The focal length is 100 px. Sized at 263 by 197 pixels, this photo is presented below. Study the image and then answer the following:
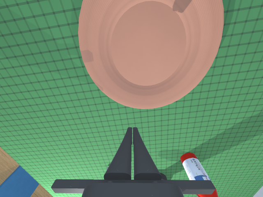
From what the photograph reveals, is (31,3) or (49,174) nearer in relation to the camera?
(31,3)

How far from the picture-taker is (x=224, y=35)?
15.5 centimetres

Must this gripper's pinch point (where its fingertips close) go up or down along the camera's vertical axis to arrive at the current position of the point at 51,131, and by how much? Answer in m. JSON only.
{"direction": "down", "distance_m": 0.039}

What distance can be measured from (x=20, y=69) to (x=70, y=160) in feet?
0.879

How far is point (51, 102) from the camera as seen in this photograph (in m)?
0.209

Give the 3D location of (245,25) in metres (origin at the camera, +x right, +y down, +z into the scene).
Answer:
(0.176, -0.112, 0.150)

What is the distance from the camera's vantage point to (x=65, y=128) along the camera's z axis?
0.241 metres

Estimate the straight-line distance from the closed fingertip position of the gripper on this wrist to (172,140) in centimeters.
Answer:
17.4

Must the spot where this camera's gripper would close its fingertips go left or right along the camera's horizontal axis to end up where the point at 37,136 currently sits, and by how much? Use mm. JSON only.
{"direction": "left", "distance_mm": 246}

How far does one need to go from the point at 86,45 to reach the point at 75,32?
0.031m

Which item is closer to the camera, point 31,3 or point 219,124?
point 31,3

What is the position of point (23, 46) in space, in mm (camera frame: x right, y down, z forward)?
(-181, -87, 163)

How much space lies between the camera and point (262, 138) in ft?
0.837

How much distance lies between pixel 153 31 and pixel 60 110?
9.52 inches

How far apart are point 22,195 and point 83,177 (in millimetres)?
2163

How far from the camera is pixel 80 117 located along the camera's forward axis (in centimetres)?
22.6

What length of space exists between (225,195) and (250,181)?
115 mm

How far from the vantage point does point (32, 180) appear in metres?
1.597

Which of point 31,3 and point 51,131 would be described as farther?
point 51,131

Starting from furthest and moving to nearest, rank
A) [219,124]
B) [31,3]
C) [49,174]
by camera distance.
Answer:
[49,174], [219,124], [31,3]

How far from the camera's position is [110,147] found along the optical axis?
271 mm

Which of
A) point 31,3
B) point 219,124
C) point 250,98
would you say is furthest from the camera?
point 219,124

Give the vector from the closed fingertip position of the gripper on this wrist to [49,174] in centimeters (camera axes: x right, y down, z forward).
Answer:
(-27.9, 21.4, 18.9)

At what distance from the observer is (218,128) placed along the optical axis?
24.0 centimetres

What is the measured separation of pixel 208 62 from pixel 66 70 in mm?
249

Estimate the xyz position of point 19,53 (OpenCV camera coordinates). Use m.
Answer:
(-0.193, -0.077, 0.167)

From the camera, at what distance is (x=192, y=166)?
249 millimetres
